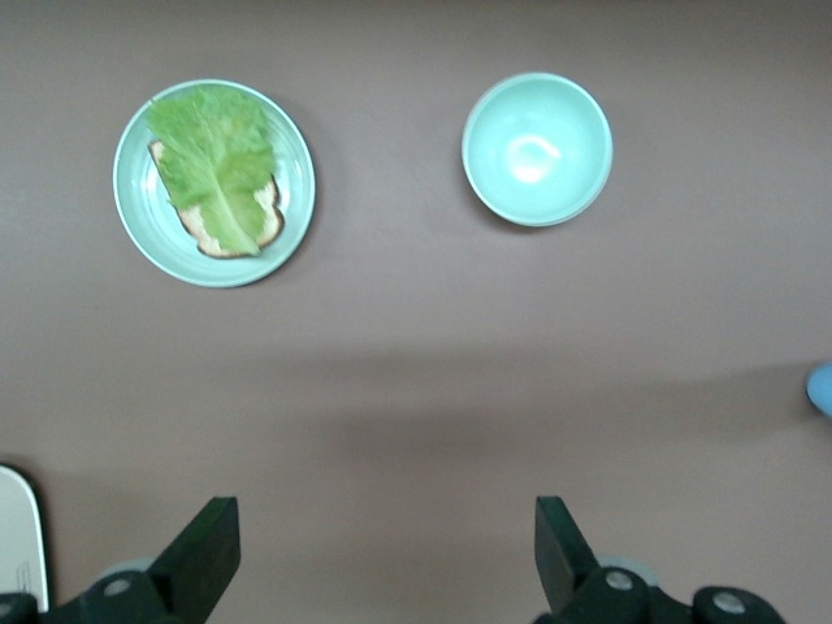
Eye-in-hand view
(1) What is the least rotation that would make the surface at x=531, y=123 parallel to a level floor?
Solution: around 28°
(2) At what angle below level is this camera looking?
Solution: around 85°
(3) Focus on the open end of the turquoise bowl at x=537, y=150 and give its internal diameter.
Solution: around 5.0 inches
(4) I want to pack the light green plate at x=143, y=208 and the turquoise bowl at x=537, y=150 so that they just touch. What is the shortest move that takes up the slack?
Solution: around 5.8 inches
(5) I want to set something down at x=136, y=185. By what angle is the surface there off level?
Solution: around 24°
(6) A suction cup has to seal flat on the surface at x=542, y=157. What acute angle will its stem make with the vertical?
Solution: around 10°
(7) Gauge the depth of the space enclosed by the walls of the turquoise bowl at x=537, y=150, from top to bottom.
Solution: around 1.7 inches
